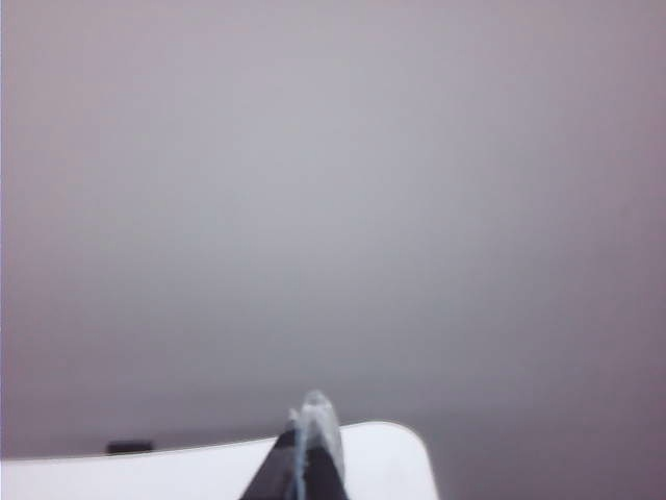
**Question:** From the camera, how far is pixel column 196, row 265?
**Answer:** 0.789 m

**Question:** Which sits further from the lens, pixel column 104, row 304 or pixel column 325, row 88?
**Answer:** pixel column 104, row 304

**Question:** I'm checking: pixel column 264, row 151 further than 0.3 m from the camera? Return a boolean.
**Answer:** true

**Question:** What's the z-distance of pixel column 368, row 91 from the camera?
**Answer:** 0.697 m

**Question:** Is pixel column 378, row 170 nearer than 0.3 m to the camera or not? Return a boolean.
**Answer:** false

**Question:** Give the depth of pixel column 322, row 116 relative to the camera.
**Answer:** 0.709 m

